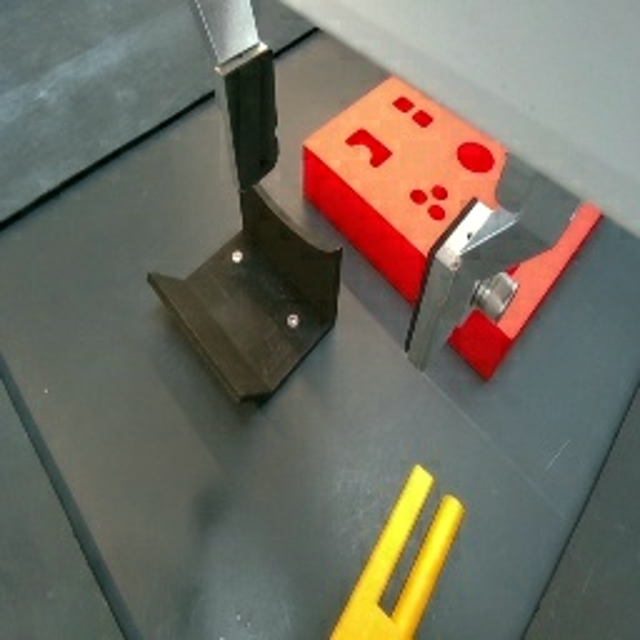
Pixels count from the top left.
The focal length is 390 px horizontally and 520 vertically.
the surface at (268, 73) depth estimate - 164 millimeters
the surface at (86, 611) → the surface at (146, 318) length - 175 millimeters
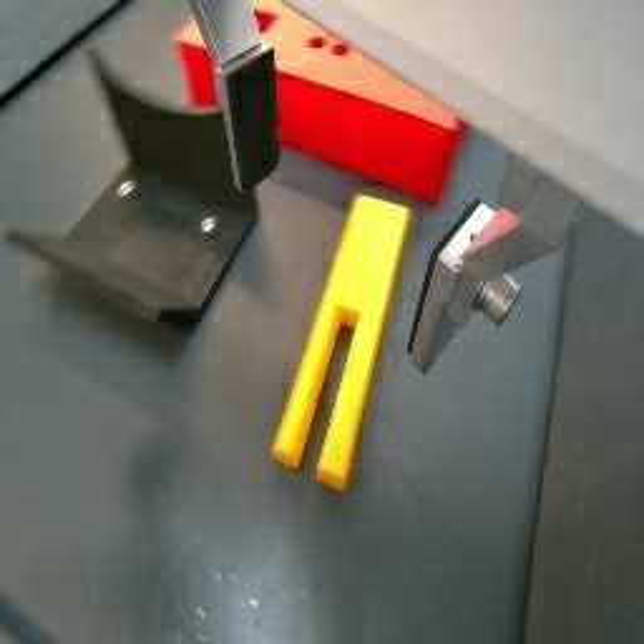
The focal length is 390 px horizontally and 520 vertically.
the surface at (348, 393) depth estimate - 209 millimeters
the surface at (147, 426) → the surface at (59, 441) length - 50 millimeters
